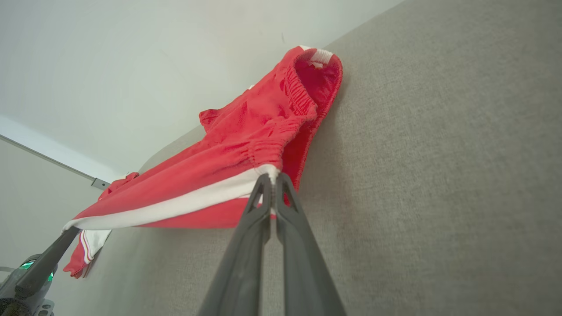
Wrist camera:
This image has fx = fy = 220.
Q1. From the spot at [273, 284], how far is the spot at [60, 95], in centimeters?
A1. 96.9 centimeters.

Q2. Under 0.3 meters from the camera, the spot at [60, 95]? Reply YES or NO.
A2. NO.

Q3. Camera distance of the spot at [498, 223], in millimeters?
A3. 110 millimeters.

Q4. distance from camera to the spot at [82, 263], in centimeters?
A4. 46.5 centimeters.

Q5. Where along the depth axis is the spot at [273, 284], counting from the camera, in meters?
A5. 0.162 meters.

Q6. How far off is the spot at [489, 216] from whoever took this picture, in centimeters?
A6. 11.4 centimeters.

